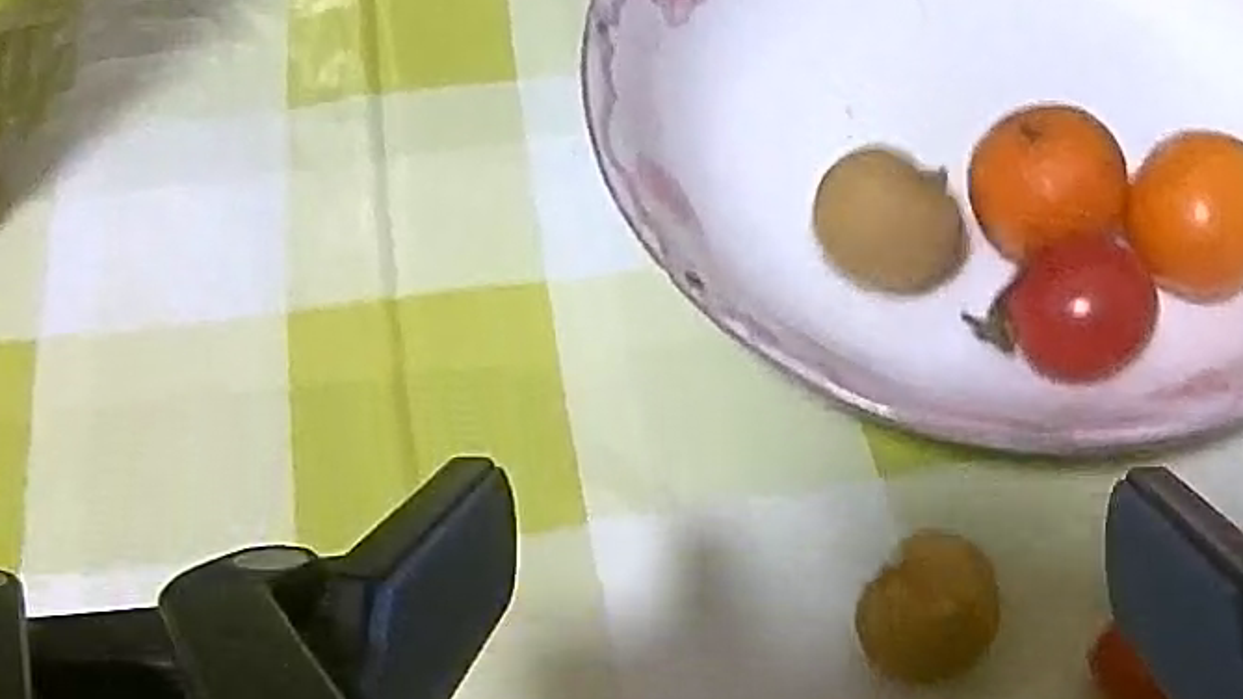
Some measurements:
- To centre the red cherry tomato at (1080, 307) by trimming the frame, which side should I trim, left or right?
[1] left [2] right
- [1] left
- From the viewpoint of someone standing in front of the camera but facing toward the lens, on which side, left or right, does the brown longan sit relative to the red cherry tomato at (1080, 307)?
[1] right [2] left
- [1] right
